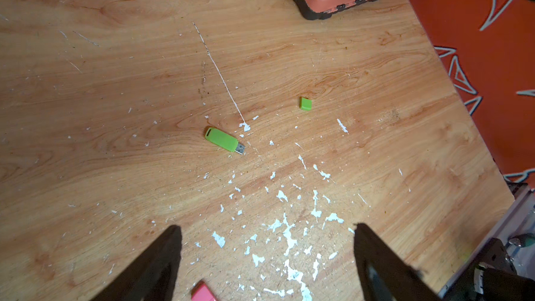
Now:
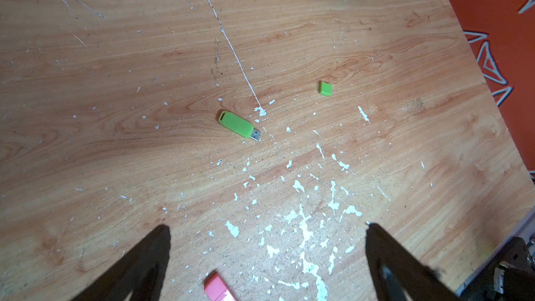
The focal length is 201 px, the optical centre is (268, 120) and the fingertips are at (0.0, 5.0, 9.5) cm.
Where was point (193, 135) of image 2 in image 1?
[181, 151]
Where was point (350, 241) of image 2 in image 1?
[333, 247]
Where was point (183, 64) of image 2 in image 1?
[172, 85]
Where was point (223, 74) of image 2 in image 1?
[209, 94]
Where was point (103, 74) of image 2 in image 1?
[97, 97]
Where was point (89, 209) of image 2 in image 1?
[80, 224]
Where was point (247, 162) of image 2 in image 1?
[232, 175]
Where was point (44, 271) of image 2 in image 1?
[36, 286]
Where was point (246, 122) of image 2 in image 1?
[232, 137]
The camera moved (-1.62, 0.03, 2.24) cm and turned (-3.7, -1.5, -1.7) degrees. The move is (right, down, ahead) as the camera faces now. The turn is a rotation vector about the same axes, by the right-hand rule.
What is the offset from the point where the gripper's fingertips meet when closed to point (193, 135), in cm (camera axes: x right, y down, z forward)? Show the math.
Same point in image 1: (181, 151)
Lens distortion: small
Without the rotation = (181, 151) rotated by (3.7, 1.5, 1.7) degrees = (187, 135)
Parallax in x = 187 - 193 = -6 px, too small to triangulate
Depth ≈ 24.1 cm
Right of the camera ≈ -8.9 cm
Down from the camera ≈ 1.6 cm
Offset = (right, down, depth) - fingertips = (-8.9, 1.6, 24.1) - (0.0, 5.0, 9.5) = (-8.9, -3.4, 14.6) cm
Between the fingers? no
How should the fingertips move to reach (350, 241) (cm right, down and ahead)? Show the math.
Same point in image 1: (333, 247)
Lens distortion: small
Without the rotation = (333, 247) rotated by (3.7, 1.5, 1.7) degrees = (333, 232)
Parallax in x = 333 - 350 = -17 px
Pixels from centre = 333 - 268 = 65 px
Depth = (focal length × move right - pixels from centre × move ahead) / parallax = (201 × (-1.62) - 65 × 2.24) / (-17) = (-325.62 - 145.6) / (-17) = -471.22 / (-17) = 27.7 cm
Right of the camera ≈ 11.4 cm
Down from the camera ≈ 15.5 cm
Offset = (right, down, depth) - fingertips = (11.4, 15.5, 27.7) - (0.0, 5.0, 9.5) = (11.4, 10.5, 18.2) cm
Between the fingers? no
